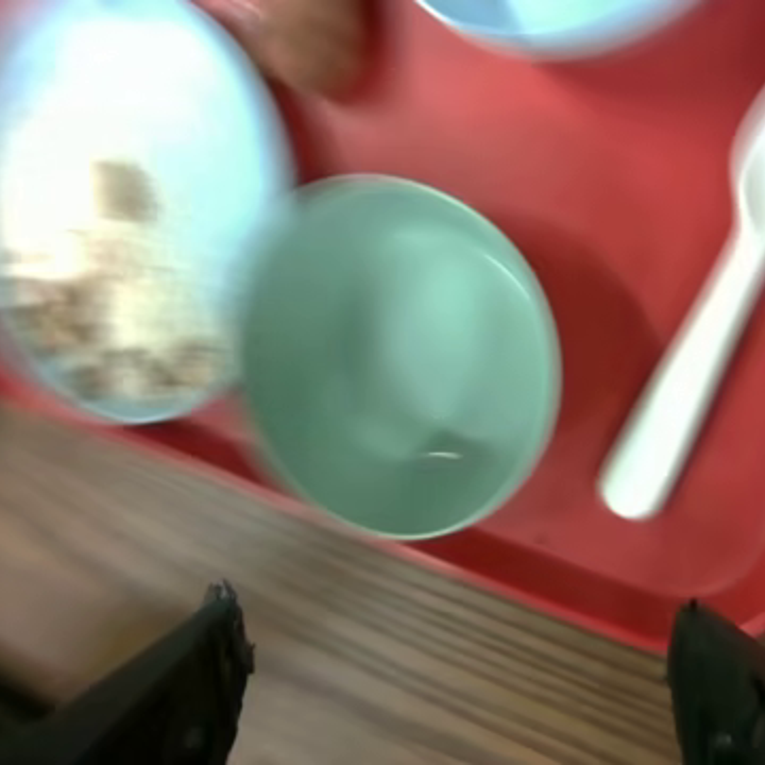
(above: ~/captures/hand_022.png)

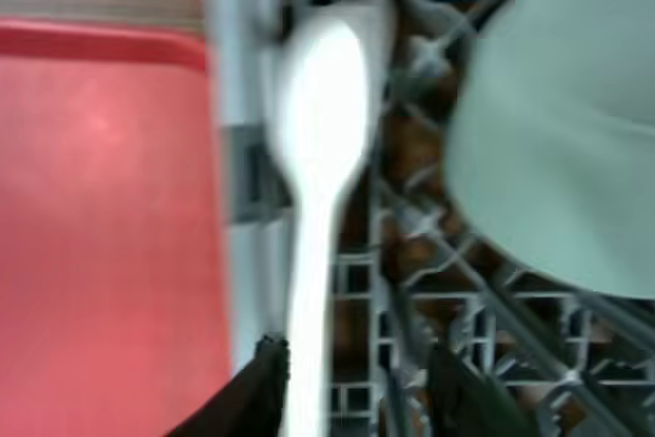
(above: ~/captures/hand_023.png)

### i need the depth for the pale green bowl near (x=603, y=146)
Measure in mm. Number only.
113

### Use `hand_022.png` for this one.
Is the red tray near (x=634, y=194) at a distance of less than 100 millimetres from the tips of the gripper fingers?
no

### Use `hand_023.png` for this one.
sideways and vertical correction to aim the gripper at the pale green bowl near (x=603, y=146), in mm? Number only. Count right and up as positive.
+71, +43

